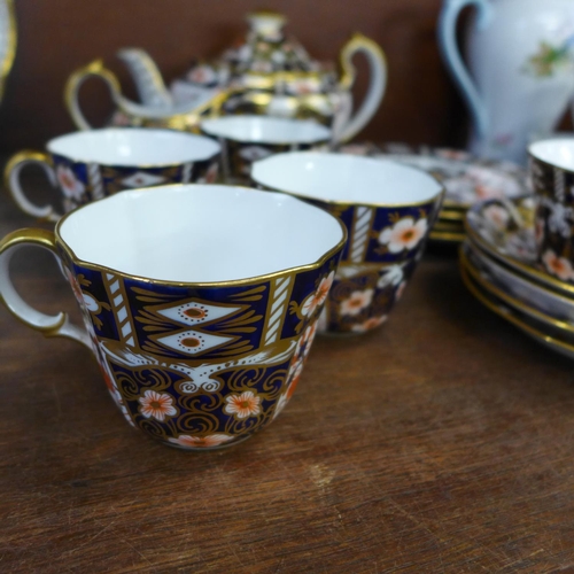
The estimated distance from the teacup near (113, 164) to the teapot near (245, 83) is 169 mm.
Along the camera's viewing axis, the teacup near (113, 164) is 415 mm out.
Point (28, 273) has a depth from the camera of 459 mm.
In this photo, of the teapot near (245, 83) and point (527, 456), the one closer to the camera is point (527, 456).
The estimated depth of point (117, 482) from the camera is 344 mm.
